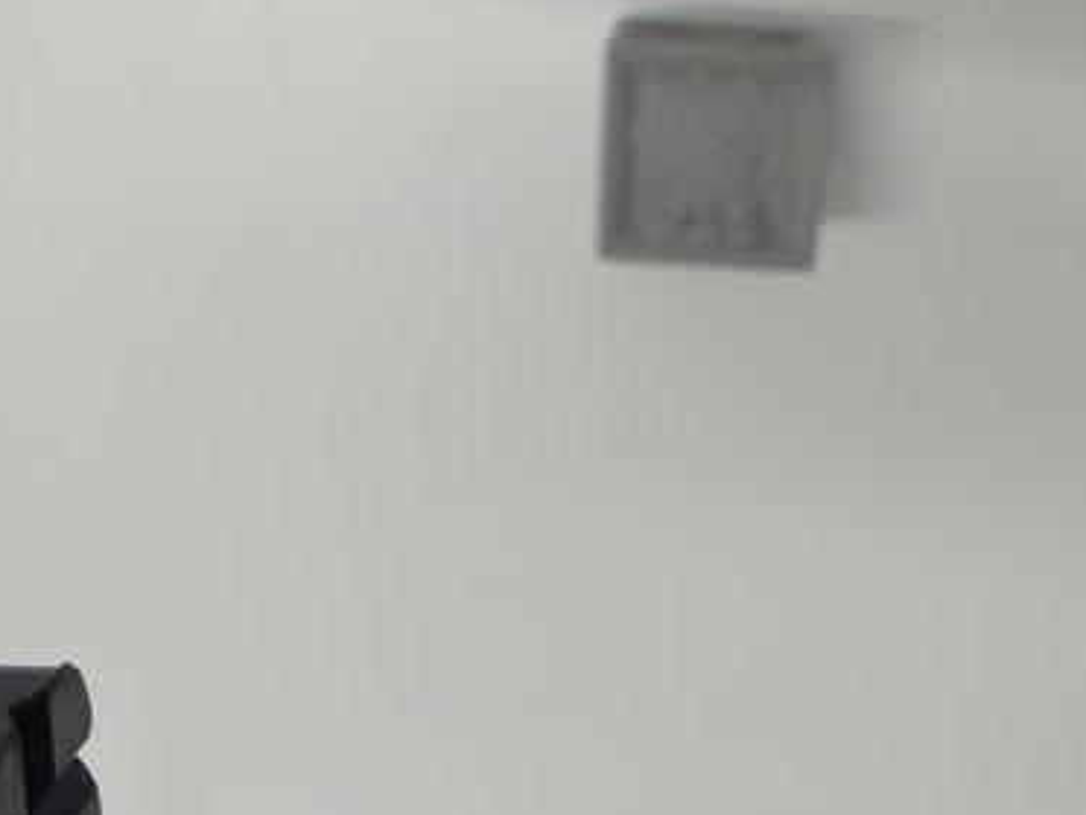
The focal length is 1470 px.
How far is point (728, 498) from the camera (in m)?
0.44
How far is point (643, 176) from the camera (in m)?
0.36
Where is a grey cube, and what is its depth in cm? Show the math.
Pixel: (716, 100)
Opposite edges: (606, 136), (824, 150)
Apparent span = sqrt((824 - 606)^2 + (150 - 136)^2) = 218 px
True span: about 5.3 cm
Distance from the camera = focal length * true span / apparent span = 1470 * 5.3 / 218 = 35.7 cm
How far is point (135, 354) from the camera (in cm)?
42.8
